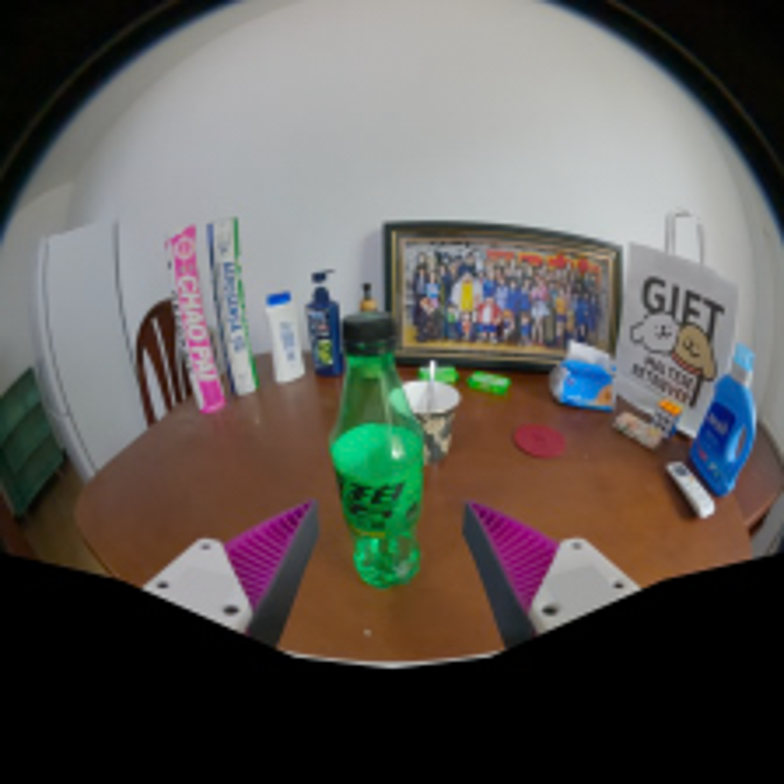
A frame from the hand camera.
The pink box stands 0.356 m high.
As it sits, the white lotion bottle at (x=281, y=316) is 0.197 m tall.
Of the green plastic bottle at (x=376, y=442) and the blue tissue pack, the green plastic bottle is taller.
